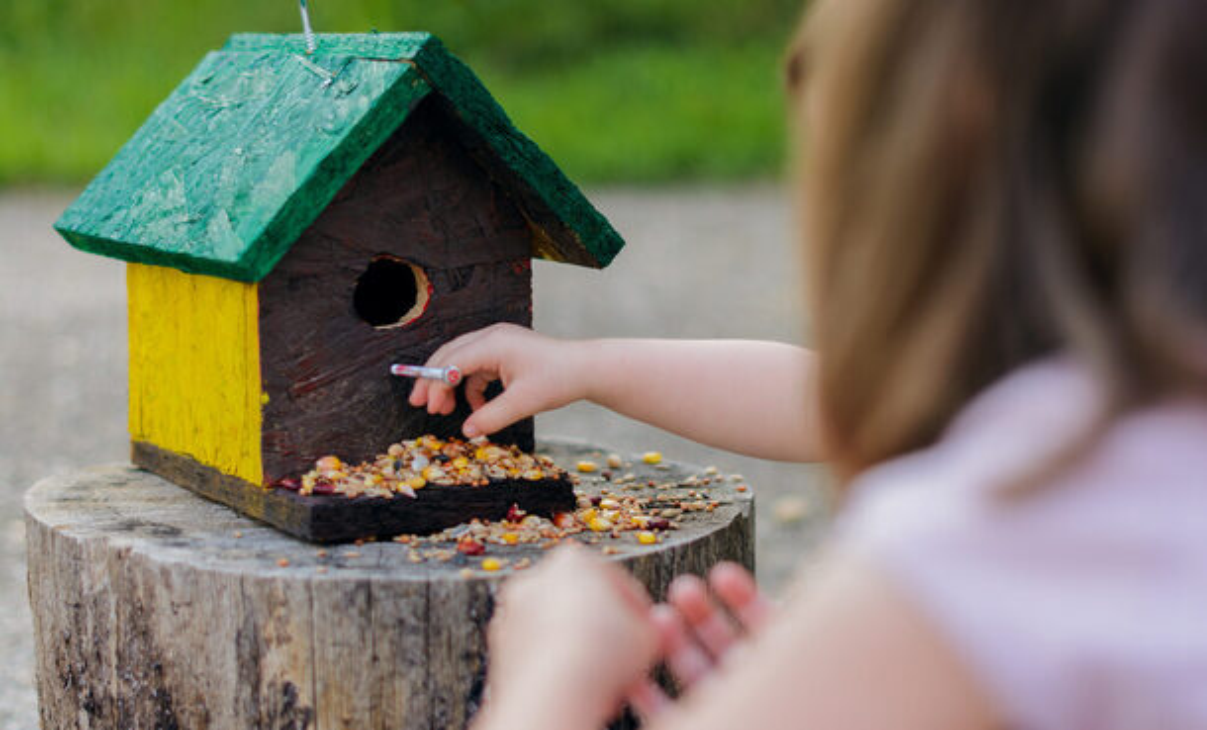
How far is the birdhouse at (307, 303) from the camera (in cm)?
128.3
